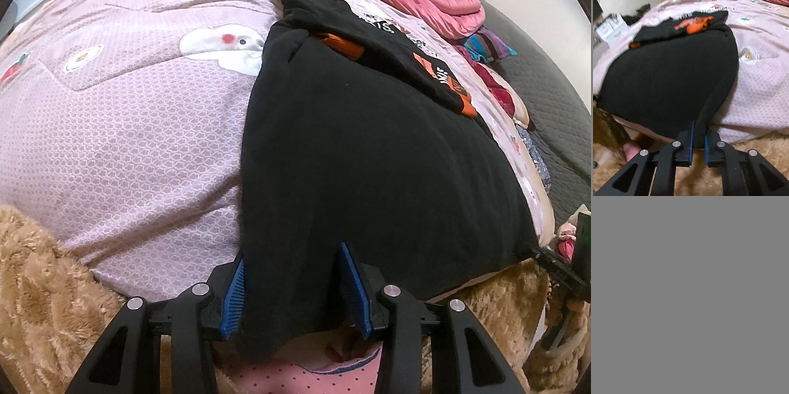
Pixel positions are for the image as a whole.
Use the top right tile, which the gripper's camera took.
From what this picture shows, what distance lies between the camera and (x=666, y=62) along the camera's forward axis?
0.603 feet

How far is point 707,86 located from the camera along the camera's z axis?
132 millimetres

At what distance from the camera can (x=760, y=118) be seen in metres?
0.092

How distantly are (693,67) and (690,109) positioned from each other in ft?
0.216

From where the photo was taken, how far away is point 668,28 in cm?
30.1

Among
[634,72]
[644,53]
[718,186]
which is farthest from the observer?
[644,53]

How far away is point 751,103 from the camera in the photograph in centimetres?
10.5

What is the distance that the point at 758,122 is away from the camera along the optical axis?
92 mm

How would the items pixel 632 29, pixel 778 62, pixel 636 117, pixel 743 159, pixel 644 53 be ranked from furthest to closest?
pixel 632 29, pixel 644 53, pixel 636 117, pixel 778 62, pixel 743 159

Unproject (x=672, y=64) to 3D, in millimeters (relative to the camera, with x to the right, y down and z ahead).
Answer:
(-33, -58, 175)

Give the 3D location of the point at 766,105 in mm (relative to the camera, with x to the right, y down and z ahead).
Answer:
(84, 9, 96)

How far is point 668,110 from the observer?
0.467 feet

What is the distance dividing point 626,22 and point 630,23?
0.108 meters

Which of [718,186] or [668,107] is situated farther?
[668,107]

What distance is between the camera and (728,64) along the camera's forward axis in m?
0.135

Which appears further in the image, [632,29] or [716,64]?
[632,29]

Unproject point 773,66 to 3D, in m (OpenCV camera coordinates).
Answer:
(0.122, -0.047, 0.115)

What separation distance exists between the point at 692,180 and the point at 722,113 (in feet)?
0.299

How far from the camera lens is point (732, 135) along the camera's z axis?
0.107 m

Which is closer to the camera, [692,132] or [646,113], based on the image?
[692,132]

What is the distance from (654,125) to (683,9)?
0.683 m

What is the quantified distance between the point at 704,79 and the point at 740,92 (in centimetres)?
5.1

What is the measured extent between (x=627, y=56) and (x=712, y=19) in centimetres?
28.7
